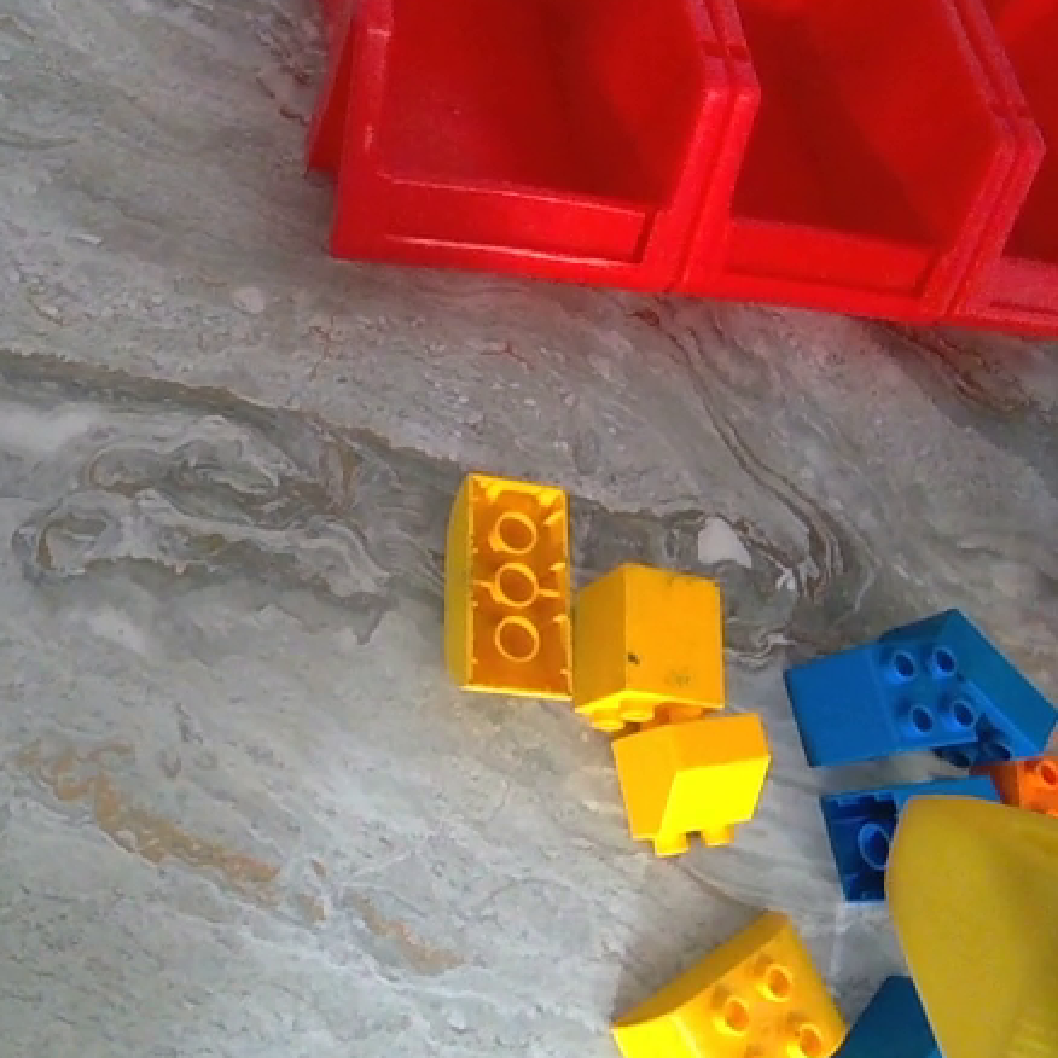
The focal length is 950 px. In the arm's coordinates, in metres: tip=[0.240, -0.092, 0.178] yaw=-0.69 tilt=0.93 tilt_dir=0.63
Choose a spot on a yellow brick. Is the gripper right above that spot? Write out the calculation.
Yellow brick: pixel (508, 542)
Spot straight below the gripper: (202, 913)
Offset right in the image ≈ 0.080 m
Offset up in the image ≈ 0.104 m
Image right, in the arm's axes = (cos(yaw), sin(yaw)) = (cos(-0.69), sin(-0.69)) = (0.771, -0.637)
Image up, in the arm's axes = (-sin(yaw), cos(yaw)) = (0.637, 0.771)
Move = offset right × image right + offset up × image up = 0.080 × (0.771, -0.637) + 0.104 × (0.637, 0.771) = (0.128, 0.029) m
Target = tip + move = (0.240, -0.092) + (0.128, 0.029) = (0.368, -0.063) m
Distance to move = √(0.128² + 0.029²) = 0.131 m
Lined up (within 0.02 m)? 0.131 ≥ 0.02, so no
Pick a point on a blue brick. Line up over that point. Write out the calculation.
Blue brick: pixel (887, 1044)
Spot straight below the gripper: (202, 913)
Offset right in the image ≈ 0.189 m
Offset up in the image ≈ -0.032 m
Image right, in the arm's axes = (cos(yaw), sin(yaw)) = (cos(-0.69), sin(-0.69)) = (0.771, -0.637)
Image up, in the arm's axes = (-sin(yaw), cos(yaw)) = (0.637, 0.771)
Move = offset right × image right + offset up × image up = 0.189 × (0.771, -0.637) + (-0.032) × (0.637, 0.771) = (0.125, -0.145) m
Target = tip + move = (0.240, -0.092) + (0.125, -0.145) = (0.365, -0.237) m
Distance to move = √(0.125² + (-0.145)²) = 0.191 m
Lined up before the move (within 0.02 m)? 0.191 ≥ 0.02, so no
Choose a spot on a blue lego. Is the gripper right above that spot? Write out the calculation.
Blue lego: pixel (931, 687)
Spot straight below the gripper: (202, 913)
Offset right in the image ≈ 0.208 m
Offset up in the image ≈ 0.064 m
Image right, in the arm's axes = (cos(yaw), sin(yaw)) = (cos(-0.69), sin(-0.69)) = (0.771, -0.637)
Image up, in the arm's axes = (-sin(yaw), cos(yaw)) = (0.637, 0.771)
Move = offset right × image right + offset up × image up = 0.208 × (0.771, -0.637) + 0.064 × (0.637, 0.771) = (0.201, -0.083) m
Target = tip + move = (0.240, -0.092) + (0.201, -0.083) = (0.441, -0.175) m
Distance to move = √(0.201² + (-0.083)²) = 0.217 m
Lined up (within 0.02 m)? 0.217 ≥ 0.02, so no
